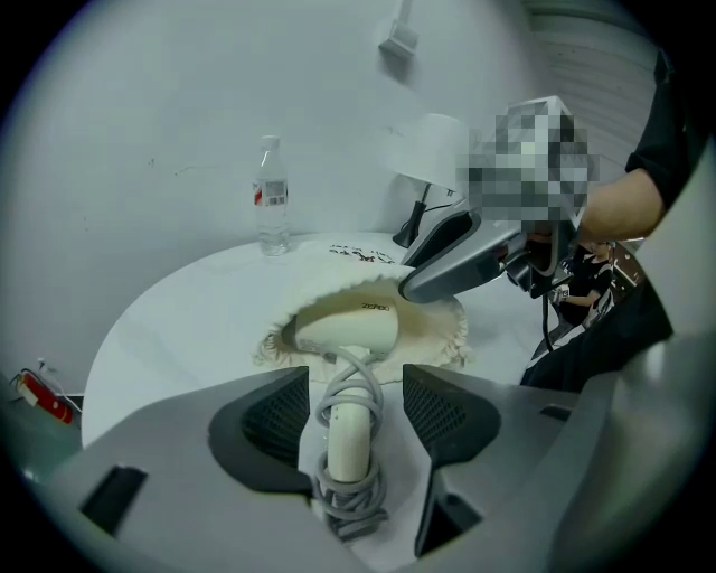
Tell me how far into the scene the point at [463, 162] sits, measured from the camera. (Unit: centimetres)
31 centimetres

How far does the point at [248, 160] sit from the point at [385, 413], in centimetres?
50 centimetres

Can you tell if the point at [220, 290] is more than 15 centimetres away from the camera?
yes

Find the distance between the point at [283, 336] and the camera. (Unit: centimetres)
15 centimetres

